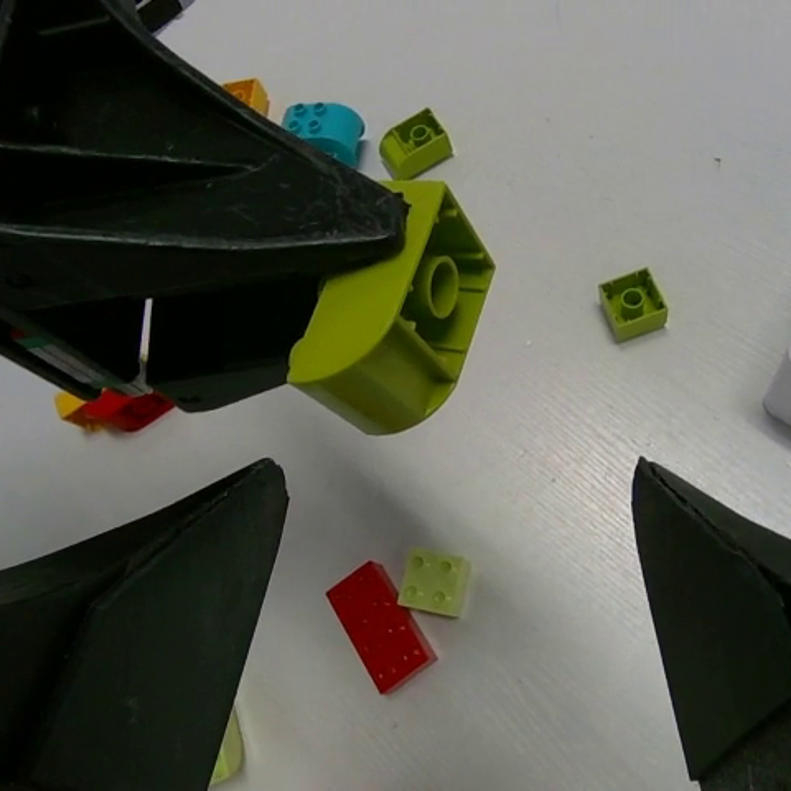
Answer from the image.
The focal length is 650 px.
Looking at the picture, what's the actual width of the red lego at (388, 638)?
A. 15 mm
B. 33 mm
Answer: B.
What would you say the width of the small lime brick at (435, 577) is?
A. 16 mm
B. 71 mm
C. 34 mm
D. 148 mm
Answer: C.
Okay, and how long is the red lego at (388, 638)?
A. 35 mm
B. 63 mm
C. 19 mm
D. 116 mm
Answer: B.
